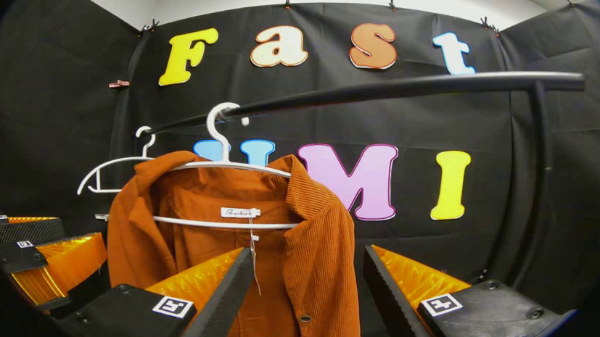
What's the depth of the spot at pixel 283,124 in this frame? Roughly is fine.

About 0.80 m.

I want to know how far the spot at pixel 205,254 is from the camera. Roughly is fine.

I'd say 0.32 m.

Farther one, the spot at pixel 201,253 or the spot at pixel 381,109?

The spot at pixel 381,109, it's more distant.

